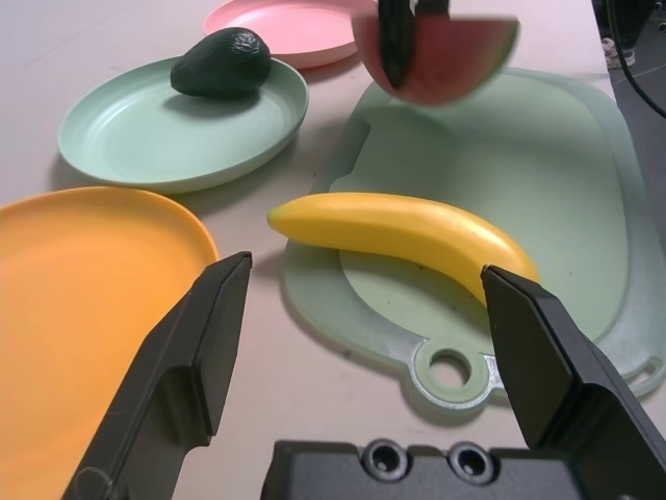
Which one is farther, camera-wise: the point at (413,127) or the point at (88,426)?
point at (413,127)

The point at (460,117) is how far from the camera? (in cm) Roughly is fine. Just the number.
35

From where the camera sits, does the point at (583,163) lie nearer than the point at (194,72)? Write 1 for yes and 0 for no.
1

does the point at (242,163) sit closer to the lens than the point at (141,298) does
Write 1 for yes and 0 for no.
0

How much is the distance from the point at (460,117) to the point at (242,163)? (in cm) Roughly is fine. Just the number.
19

The point at (413,127) to the point at (88,426), how far? (in cm) Roughly is fine. Just the number.
30

